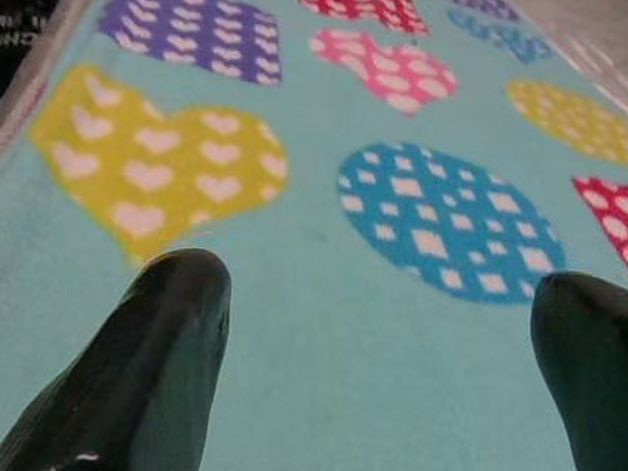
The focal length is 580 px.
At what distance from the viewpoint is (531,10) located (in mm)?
806

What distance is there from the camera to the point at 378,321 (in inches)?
9.20

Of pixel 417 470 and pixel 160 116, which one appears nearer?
pixel 417 470

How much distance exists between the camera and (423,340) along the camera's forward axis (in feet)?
0.76

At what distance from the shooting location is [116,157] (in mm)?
266

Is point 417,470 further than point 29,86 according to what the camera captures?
No

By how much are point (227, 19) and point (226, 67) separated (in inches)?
3.34

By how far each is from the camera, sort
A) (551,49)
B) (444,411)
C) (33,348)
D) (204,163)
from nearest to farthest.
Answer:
1. (33,348)
2. (444,411)
3. (204,163)
4. (551,49)

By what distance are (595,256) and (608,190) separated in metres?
0.10

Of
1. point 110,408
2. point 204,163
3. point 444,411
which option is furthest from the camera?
point 204,163

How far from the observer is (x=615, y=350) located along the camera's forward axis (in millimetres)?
72

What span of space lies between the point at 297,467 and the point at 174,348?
0.12 meters

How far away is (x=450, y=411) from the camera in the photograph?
20.8cm

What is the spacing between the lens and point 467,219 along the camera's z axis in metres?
0.32

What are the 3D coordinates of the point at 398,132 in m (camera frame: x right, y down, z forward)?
(0.055, -0.067, 0.375)

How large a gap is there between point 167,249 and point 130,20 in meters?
0.21

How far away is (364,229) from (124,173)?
11.2 centimetres

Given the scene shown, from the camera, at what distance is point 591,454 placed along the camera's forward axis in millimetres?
79

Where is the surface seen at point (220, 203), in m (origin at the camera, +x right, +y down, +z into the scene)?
(-0.041, -0.014, 0.263)

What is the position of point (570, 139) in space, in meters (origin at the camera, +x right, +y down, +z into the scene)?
(0.207, -0.078, 0.458)

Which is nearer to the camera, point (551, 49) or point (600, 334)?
point (600, 334)

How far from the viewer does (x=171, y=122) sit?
0.30 metres

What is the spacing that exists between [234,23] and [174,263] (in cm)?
37.2
